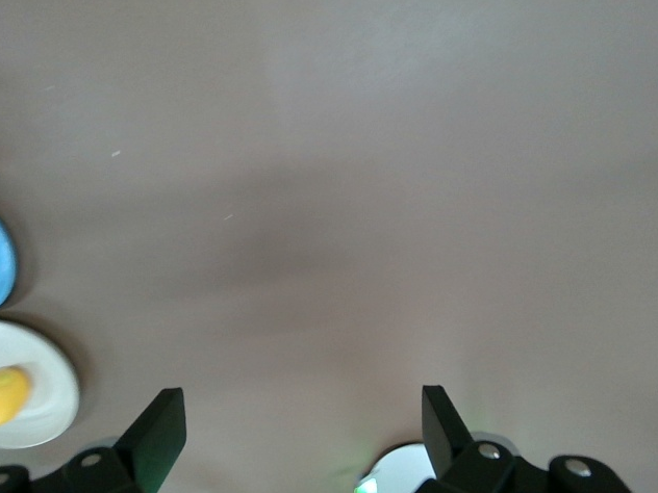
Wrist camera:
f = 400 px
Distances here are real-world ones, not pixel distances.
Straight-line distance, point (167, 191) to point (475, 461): 20.0 in.
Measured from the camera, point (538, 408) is 25.1 in away.
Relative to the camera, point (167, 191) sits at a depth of 20.7 in.
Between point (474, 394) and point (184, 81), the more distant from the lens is point (474, 394).
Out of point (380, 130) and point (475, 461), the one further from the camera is point (380, 130).
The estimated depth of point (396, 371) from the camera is 24.3 in.
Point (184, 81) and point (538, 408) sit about 27.6 in from each other.
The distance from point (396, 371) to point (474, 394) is 5.2 in.
